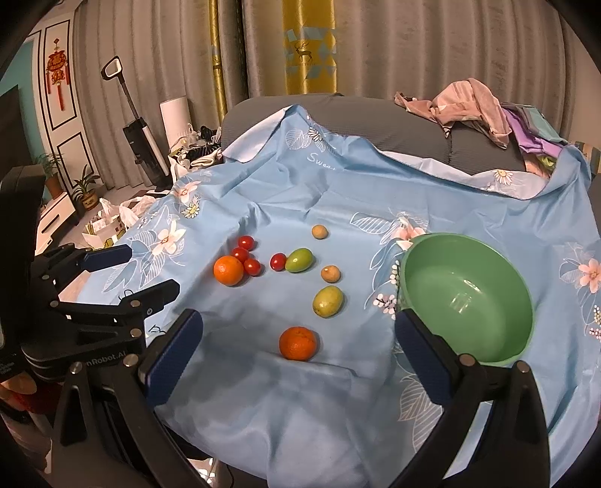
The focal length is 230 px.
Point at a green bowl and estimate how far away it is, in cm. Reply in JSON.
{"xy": [488, 338], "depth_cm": 22.6}
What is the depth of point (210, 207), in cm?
47.2
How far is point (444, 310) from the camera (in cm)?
27.9
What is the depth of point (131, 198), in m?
1.533
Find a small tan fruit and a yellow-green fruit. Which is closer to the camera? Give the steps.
Small tan fruit: at (331, 273), depth ≈ 32.9 cm
Yellow-green fruit: at (328, 301), depth ≈ 28.2 cm
Compare the depths: 28.2 < 32.9
Closer: yellow-green fruit
